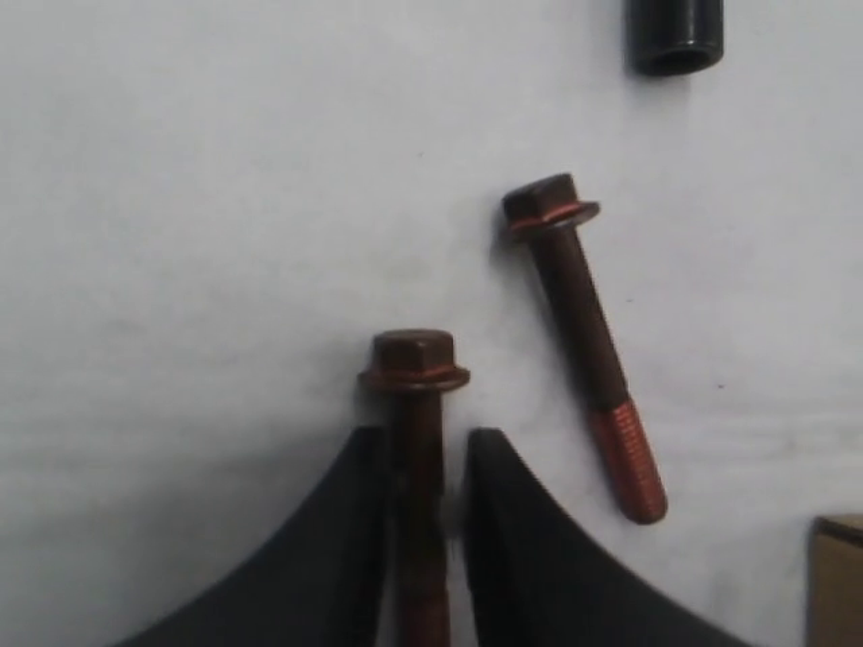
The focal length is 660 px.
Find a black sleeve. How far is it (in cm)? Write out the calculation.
Location: (673, 34)
Edges: (625, 39), (723, 39)
Size in the image = 723 - 625 = 98 px
Actual size: about 2.0 cm
Depth = focal length * actual size / size in the image = 660 * 2.0 / 98 = 13.5 cm
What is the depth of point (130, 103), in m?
0.114
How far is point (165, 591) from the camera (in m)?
0.112
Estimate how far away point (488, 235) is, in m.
0.134
